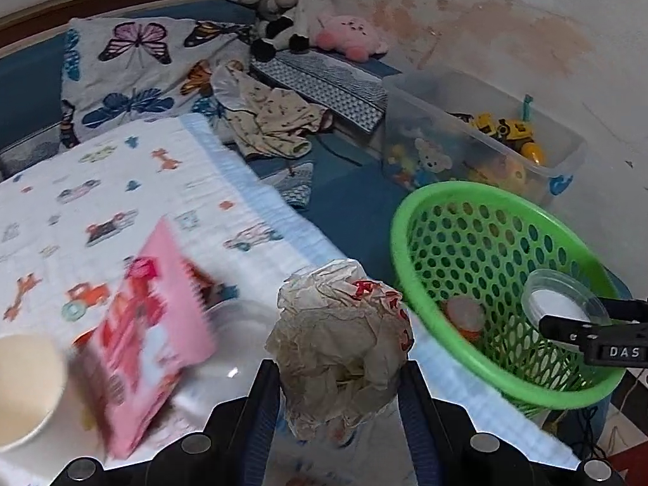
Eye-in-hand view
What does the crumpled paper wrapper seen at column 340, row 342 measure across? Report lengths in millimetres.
43

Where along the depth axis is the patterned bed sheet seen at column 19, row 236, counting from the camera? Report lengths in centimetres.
29.5

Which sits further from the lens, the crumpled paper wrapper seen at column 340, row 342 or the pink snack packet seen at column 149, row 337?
pink snack packet

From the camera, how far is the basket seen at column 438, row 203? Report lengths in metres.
0.398

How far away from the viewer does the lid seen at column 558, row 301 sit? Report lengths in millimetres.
318

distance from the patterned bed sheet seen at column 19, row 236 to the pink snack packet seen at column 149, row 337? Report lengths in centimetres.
28.0

